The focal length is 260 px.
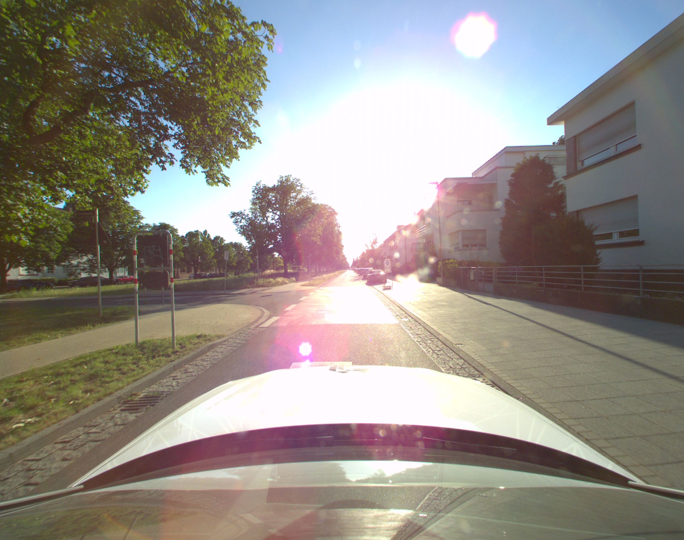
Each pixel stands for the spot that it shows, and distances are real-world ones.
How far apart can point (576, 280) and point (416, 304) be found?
5.29m

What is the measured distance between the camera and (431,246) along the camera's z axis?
25.3 metres

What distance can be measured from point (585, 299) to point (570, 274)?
1.90 m

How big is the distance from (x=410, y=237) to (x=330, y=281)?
21.8 metres

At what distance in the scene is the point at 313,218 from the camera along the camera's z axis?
3371 cm

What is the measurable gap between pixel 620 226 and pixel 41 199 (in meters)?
17.0

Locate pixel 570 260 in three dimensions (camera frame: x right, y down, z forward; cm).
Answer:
(744, -26, 852)

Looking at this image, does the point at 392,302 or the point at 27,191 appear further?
the point at 392,302

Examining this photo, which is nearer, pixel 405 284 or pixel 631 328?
pixel 631 328

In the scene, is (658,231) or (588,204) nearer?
(658,231)

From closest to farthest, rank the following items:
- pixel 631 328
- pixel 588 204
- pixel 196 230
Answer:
pixel 631 328 → pixel 588 204 → pixel 196 230

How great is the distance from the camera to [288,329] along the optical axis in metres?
6.79

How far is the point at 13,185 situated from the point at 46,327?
339 cm

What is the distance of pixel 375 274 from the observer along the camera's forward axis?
25.9m

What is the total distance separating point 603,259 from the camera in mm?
9549

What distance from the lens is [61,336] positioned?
233 inches

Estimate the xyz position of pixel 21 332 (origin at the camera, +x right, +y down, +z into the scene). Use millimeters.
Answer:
(-7449, 1448, 5858)

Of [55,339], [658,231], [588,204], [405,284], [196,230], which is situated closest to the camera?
[55,339]

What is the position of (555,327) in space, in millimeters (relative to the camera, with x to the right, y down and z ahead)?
(4447, 1246, 5442)

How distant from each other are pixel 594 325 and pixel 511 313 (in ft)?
6.02

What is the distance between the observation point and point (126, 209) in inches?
378

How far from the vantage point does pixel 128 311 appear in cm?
928

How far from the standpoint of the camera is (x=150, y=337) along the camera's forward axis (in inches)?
223
